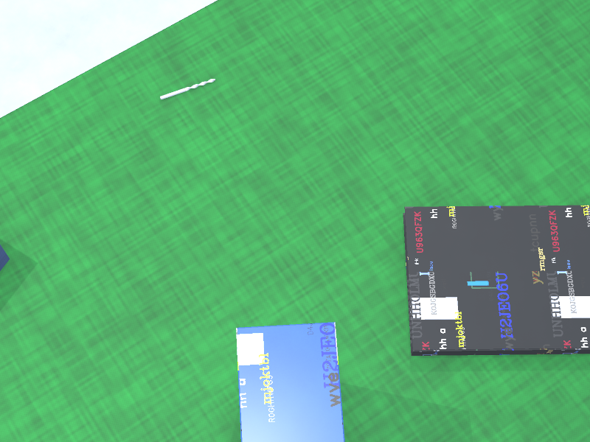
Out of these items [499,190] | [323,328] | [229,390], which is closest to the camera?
[323,328]

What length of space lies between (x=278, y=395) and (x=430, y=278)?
234 mm

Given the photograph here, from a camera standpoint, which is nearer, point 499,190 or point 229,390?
point 229,390

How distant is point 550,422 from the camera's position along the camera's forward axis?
878 mm

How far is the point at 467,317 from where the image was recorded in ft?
2.94

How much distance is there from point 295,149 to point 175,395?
24.7cm

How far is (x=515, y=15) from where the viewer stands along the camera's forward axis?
40.53 inches

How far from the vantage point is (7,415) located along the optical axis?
2.874ft

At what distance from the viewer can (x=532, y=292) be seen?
2.972ft

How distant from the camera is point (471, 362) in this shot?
897 mm

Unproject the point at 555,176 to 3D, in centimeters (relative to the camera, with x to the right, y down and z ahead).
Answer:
(23.3, -4.0, 96.4)

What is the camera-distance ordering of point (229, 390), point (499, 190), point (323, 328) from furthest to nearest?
1. point (499, 190)
2. point (229, 390)
3. point (323, 328)

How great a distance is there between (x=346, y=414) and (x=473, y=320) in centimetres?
13.1

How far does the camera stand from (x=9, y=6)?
6.881ft

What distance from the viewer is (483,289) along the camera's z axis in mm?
906

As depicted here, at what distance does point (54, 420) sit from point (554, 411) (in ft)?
1.33

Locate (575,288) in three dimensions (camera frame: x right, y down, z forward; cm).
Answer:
(23.6, 5.7, 90.8)

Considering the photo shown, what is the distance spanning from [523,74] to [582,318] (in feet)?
0.80

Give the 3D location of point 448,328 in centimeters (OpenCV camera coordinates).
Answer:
(12.7, 8.9, 89.3)

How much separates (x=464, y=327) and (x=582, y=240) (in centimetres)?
13.2

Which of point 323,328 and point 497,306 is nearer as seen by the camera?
point 323,328

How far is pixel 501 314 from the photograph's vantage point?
89.8 cm
